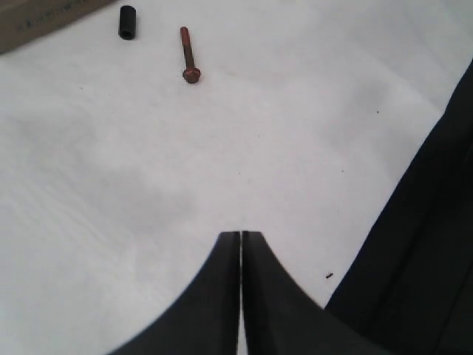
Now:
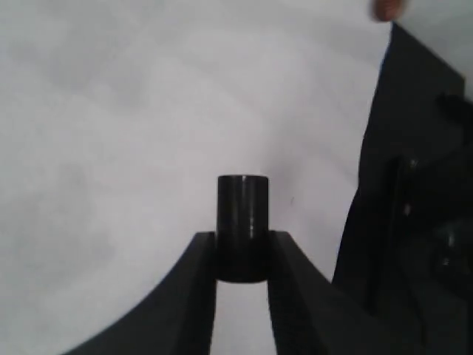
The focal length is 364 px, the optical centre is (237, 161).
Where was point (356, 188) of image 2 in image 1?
[441, 113]
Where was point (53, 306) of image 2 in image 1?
[186, 130]
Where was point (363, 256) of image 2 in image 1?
[431, 167]
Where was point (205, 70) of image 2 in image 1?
out of view
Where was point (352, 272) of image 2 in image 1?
[416, 176]
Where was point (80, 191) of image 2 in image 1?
[212, 64]
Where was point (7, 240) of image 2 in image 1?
[164, 83]
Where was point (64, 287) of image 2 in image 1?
[194, 121]
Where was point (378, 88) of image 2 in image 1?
out of view
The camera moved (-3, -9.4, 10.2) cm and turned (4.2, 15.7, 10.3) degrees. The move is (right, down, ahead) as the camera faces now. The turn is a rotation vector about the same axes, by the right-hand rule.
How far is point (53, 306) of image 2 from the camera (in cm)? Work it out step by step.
Match in image 1: (186, 130)
Lens distortion: small
Without the rotation = (186, 130) rotated by (-4.2, -15.7, -10.3) degrees = (75, 175)
Shift in y = 175 - 306 = -131 px
Pixels from centre = 175 - 161 = 14 px
Depth = (focal length * move down - pixels from centre * move ahead) / shift = (364 * (-9.4) - 14 * 10.2) / (-131) = (-3421.6 - 142.8) / (-131) = -3564.4 / (-131) = 27.2 cm
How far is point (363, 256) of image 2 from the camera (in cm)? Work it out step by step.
Match in image 1: (431, 167)
Lens distortion: small
Without the rotation = (431, 167) rotated by (-4.2, -15.7, -10.3) degrees = (318, 169)
Shift in y = 169 - 256 = -87 px
Pixels from centre = 169 - 161 = 8 px
Depth = (focal length * move down - pixels from centre * move ahead) / shift = (364 * (-9.4) - 8 * 10.2) / (-87) = (-3421.6 - 81.6) / (-87) = -3503.2 / (-87) = 40.3 cm
